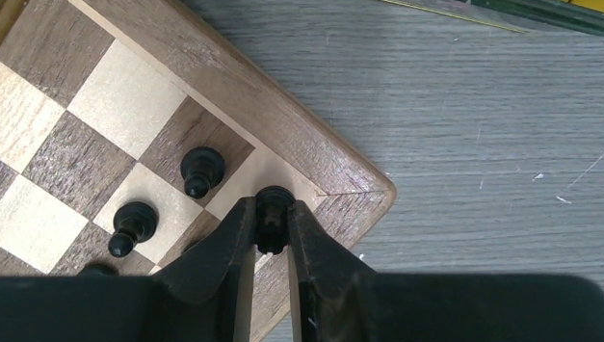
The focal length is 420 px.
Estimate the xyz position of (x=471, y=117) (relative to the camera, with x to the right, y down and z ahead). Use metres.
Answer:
(0.072, -0.023, 0.180)

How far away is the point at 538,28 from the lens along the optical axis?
14.9 centimetres

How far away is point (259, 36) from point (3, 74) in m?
0.091

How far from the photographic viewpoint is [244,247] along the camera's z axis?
101 millimetres

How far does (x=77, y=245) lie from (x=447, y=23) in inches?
6.62

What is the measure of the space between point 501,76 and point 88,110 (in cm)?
16.2

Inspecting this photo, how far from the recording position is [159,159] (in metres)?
0.147

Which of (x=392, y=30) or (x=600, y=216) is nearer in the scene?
(x=392, y=30)

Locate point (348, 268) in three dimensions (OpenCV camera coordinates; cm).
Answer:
(0.9, 2.0, 8.6)

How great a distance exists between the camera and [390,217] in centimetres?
19.1

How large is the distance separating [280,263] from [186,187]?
56mm

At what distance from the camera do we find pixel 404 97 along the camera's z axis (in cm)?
17.5

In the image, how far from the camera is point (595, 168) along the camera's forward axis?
0.633ft

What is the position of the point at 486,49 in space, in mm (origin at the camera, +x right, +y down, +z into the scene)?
(75, -50, 172)

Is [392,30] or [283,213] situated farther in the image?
[392,30]

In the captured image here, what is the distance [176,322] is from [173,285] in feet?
0.098

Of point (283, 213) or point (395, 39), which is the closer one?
point (283, 213)

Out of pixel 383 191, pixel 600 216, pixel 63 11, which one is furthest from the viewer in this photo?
pixel 600 216

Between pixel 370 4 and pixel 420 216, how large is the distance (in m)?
0.095

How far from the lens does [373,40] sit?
0.547 feet

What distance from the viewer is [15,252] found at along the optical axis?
0.153 m

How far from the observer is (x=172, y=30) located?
0.440 feet

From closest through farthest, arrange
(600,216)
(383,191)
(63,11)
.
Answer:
(63,11) < (383,191) < (600,216)
